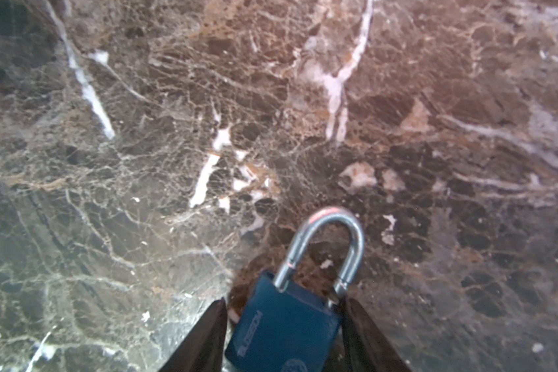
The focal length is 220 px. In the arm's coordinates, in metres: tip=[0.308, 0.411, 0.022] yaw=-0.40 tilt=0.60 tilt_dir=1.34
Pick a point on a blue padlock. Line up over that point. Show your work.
Blue padlock: pixel (283, 328)
Spot straight below the gripper: (279, 312)
Error right in the image ≈ 0.003 m
Error up in the image ≈ -0.003 m
Image right, in the arm's axes = (cos(yaw), sin(yaw)) = (cos(-0.40), sin(-0.40)) = (0.921, -0.389)
Image up, in the arm's axes = (-sin(yaw), cos(yaw)) = (0.389, 0.921)
Move = error right · image right + error up · image up = 0.003 · (0.921, -0.389) + (-0.003) · (0.389, 0.921) = (0.002, -0.004) m
Target = tip + move = (0.308, 0.411) + (0.002, -0.004) = (0.310, 0.407) m
Length of the move = √(0.002² + (-0.004)²) = 0.004 m
Lined up already (within 0.02 m)? 0.004 < 0.02, so yes
